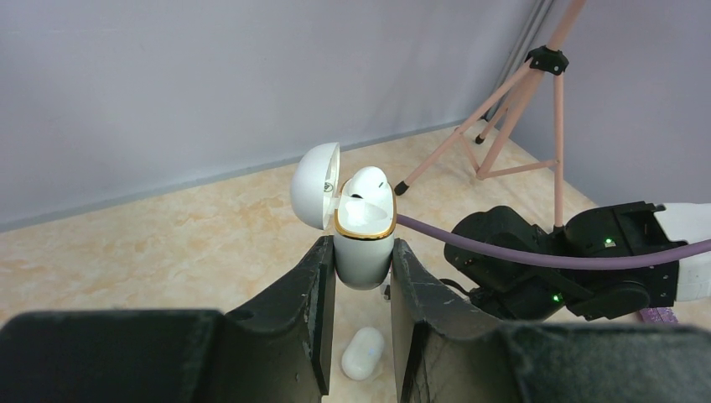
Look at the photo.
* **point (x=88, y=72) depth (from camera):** 43.2 cm
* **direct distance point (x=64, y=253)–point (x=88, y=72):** 23.2 cm
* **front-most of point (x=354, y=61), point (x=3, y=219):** point (x=3, y=219)
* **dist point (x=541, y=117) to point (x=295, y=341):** 98.2 cm
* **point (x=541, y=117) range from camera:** 89.8 cm
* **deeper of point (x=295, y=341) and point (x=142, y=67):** point (x=142, y=67)
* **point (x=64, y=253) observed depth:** 46.5 cm
